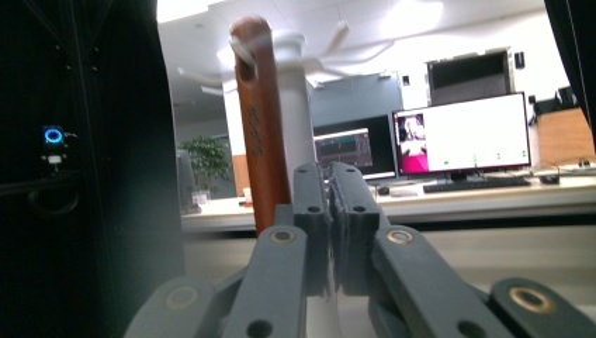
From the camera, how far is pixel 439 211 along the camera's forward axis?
4.240 feet

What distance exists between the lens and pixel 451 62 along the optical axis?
387.3 cm

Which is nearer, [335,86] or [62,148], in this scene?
[62,148]

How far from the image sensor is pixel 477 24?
378.4 centimetres

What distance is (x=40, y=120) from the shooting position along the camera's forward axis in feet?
4.001

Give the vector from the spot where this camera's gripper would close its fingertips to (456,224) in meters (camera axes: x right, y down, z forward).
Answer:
(0.494, 0.167, 0.845)

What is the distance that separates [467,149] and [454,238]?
0.463 metres

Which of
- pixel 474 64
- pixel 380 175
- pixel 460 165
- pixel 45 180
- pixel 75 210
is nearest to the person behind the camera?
pixel 45 180

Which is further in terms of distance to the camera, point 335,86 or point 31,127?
point 335,86

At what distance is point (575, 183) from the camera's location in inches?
47.90

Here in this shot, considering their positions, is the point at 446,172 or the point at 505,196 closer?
the point at 505,196

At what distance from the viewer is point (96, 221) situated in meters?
1.285

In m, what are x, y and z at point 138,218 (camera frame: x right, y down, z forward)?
(-0.688, 0.217, 1.320)

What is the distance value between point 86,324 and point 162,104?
1002 mm

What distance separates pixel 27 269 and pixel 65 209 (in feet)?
0.817

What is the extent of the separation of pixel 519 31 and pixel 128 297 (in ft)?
15.480

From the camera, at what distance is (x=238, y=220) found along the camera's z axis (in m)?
1.365

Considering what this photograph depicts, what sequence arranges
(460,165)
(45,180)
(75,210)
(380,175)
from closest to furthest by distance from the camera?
(45,180) → (75,210) → (460,165) → (380,175)

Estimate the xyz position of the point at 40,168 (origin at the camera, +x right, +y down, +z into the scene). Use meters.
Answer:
(-1.027, -0.003, 1.211)

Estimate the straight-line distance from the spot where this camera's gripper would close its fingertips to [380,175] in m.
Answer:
1.645

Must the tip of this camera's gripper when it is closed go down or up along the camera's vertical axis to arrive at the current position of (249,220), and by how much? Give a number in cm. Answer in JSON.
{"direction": "down", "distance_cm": 21.8}

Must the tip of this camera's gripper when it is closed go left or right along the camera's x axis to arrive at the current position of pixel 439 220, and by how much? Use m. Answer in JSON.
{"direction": "right", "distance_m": 0.445}

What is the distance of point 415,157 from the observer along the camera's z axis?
1600 mm

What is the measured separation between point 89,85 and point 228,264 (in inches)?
41.09

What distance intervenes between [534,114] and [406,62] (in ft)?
5.220

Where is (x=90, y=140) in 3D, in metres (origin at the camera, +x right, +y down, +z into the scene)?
(-0.863, -0.121, 1.269)

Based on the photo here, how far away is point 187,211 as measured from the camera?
67.55 inches
